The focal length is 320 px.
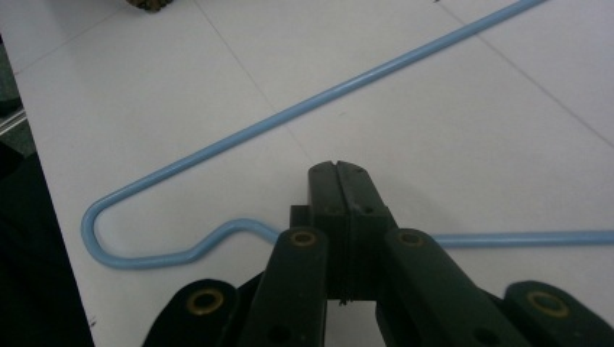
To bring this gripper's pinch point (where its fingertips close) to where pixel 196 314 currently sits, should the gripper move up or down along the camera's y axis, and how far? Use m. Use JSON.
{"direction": "down", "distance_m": 0.017}

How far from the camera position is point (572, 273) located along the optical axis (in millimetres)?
103

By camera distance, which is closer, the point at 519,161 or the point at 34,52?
the point at 519,161

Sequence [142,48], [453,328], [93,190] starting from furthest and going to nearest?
[142,48], [93,190], [453,328]

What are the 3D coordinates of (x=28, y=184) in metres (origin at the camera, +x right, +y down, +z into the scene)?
(-0.230, 0.010, 0.259)

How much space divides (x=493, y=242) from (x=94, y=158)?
17.2 centimetres

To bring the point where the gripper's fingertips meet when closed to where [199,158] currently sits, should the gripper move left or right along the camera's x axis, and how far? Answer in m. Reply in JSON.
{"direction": "left", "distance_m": 0.056}

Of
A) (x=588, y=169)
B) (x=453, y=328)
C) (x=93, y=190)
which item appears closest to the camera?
(x=453, y=328)

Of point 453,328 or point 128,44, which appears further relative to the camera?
point 128,44

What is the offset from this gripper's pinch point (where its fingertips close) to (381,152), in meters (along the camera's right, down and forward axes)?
(0.021, -0.015, 0.014)

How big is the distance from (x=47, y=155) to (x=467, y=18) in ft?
0.683

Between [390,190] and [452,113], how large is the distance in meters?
0.041

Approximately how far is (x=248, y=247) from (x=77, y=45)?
0.153 m

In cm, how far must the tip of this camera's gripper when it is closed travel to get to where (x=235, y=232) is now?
4.3

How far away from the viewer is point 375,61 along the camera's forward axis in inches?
5.53

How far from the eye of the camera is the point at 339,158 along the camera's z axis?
129mm

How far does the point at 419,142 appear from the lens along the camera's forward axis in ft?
0.412

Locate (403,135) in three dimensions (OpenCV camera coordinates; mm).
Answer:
(39, -15, 128)

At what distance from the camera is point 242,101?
0.145m

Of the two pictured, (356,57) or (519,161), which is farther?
(356,57)

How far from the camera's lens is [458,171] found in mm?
119

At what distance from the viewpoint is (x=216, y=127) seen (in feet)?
0.468

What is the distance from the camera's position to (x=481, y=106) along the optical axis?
12.6cm

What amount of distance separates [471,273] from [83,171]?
0.169 m

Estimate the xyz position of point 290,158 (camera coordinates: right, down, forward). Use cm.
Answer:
(-0.7, -0.6, 13.2)

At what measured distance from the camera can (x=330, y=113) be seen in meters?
0.136

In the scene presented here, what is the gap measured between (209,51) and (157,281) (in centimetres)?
11.0
